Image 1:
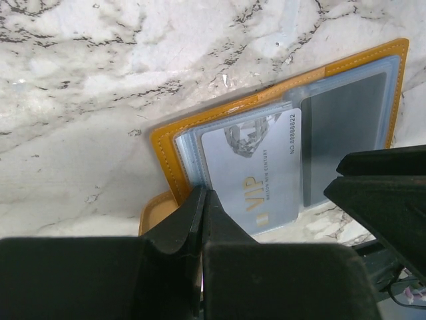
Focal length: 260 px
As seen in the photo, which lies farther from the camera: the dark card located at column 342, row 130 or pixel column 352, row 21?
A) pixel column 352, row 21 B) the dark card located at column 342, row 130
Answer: B) the dark card located at column 342, row 130
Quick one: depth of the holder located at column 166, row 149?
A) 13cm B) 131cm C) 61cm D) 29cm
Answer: A) 13cm
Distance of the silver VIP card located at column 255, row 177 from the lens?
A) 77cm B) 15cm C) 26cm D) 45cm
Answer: B) 15cm
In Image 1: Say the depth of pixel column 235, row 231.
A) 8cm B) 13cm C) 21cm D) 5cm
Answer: A) 8cm
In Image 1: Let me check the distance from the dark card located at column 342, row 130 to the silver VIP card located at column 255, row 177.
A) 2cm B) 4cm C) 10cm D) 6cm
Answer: D) 6cm
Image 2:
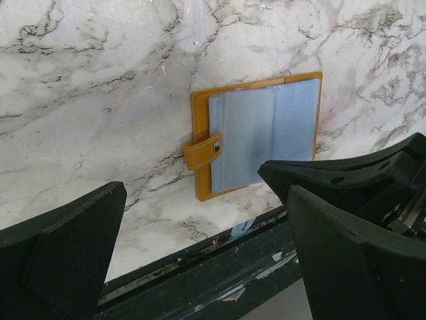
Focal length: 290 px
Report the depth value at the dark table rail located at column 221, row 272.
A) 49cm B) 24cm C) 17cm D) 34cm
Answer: D) 34cm
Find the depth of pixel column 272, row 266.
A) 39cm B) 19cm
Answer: A) 39cm
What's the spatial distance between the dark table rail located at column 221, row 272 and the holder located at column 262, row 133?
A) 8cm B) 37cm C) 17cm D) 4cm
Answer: C) 17cm
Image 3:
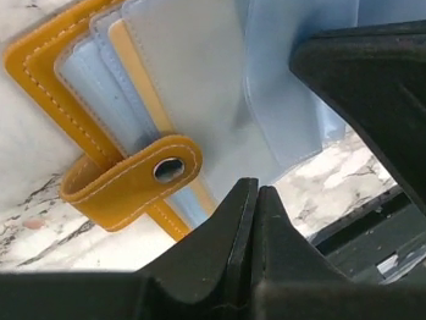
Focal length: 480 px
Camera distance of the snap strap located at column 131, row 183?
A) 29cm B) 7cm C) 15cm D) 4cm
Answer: C) 15cm
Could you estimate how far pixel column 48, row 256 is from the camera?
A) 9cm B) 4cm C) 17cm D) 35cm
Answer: C) 17cm
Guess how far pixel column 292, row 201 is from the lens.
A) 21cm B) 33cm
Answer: A) 21cm
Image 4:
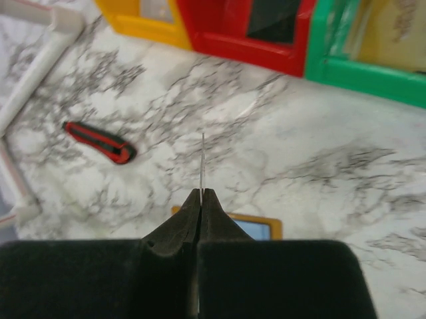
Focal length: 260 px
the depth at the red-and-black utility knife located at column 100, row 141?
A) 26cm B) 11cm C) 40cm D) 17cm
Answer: C) 40cm
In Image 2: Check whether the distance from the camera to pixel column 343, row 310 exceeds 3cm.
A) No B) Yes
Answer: B) Yes
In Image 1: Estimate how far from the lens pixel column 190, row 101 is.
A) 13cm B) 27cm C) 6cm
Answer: A) 13cm
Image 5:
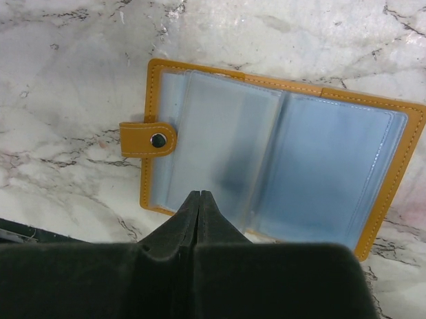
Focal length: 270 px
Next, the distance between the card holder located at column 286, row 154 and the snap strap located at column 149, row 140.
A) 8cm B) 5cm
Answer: A) 8cm
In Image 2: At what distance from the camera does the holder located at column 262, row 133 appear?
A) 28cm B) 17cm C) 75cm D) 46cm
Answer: A) 28cm
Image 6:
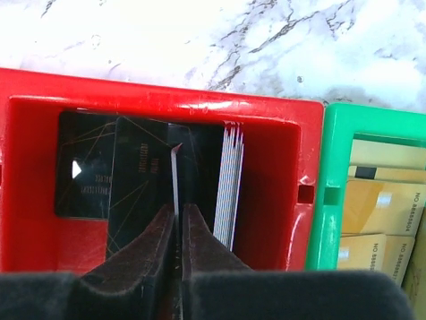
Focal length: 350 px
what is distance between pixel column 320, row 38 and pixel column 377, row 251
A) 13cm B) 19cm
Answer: A) 13cm
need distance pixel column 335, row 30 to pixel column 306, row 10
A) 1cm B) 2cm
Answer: B) 2cm
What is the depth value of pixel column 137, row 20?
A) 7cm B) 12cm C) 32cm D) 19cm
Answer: D) 19cm
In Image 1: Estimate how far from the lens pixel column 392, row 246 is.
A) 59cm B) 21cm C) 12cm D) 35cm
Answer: C) 12cm
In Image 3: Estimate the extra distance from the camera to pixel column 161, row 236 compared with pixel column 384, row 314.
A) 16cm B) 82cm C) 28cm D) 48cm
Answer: A) 16cm
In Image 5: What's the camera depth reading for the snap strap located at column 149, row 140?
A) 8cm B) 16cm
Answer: B) 16cm
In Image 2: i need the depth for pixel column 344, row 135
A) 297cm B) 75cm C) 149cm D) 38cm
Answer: D) 38cm
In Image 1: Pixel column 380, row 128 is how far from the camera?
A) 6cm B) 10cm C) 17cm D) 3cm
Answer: C) 17cm
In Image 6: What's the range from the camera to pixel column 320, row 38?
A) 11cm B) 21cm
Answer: B) 21cm
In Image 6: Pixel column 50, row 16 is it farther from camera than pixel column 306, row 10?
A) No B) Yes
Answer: A) No
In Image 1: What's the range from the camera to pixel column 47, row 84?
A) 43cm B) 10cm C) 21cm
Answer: B) 10cm
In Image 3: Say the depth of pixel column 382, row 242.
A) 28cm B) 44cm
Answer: A) 28cm
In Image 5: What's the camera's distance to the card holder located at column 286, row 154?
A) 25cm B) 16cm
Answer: B) 16cm
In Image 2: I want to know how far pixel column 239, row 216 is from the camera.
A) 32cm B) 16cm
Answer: A) 32cm
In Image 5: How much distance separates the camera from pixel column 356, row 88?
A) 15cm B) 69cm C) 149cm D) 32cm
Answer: A) 15cm
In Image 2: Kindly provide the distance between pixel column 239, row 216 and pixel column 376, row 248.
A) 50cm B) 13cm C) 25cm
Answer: C) 25cm
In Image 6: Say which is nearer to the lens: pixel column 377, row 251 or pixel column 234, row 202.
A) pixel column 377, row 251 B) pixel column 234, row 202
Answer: B) pixel column 234, row 202
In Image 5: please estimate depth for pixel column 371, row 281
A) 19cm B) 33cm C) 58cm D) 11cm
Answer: A) 19cm
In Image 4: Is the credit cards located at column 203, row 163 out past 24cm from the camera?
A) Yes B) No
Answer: A) Yes
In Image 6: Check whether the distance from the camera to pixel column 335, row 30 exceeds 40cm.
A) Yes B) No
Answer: B) No
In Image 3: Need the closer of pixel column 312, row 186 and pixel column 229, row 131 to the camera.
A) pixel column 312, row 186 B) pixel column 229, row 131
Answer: B) pixel column 229, row 131
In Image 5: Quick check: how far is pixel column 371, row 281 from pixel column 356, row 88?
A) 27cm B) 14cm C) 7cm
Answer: B) 14cm
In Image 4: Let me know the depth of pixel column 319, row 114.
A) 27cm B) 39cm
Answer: A) 27cm
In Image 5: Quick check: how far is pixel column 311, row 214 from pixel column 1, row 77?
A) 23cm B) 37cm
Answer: A) 23cm
